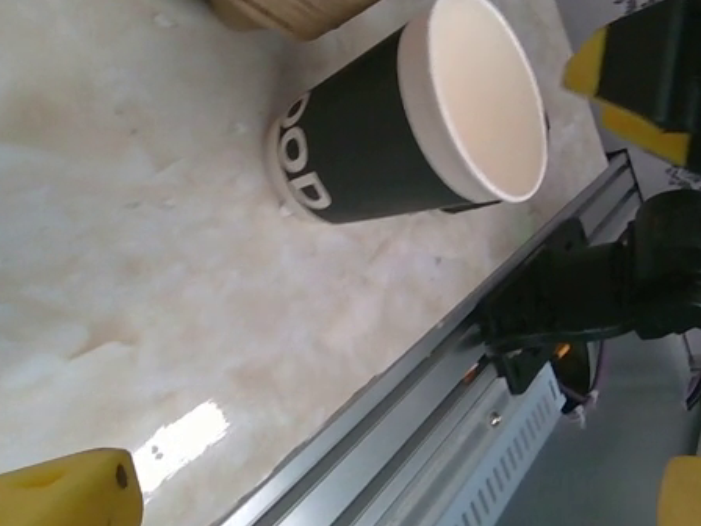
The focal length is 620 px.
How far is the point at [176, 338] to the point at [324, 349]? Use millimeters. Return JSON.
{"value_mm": 80}
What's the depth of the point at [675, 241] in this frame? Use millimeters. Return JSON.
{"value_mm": 367}
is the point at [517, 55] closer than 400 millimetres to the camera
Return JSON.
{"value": true}
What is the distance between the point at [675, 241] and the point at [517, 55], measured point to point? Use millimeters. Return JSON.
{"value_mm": 179}
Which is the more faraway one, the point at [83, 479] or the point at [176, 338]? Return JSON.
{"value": "point at [176, 338]"}
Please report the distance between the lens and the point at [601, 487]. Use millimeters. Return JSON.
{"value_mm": 494}
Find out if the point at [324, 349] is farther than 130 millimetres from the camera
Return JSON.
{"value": true}
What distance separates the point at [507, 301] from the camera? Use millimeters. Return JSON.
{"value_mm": 419}
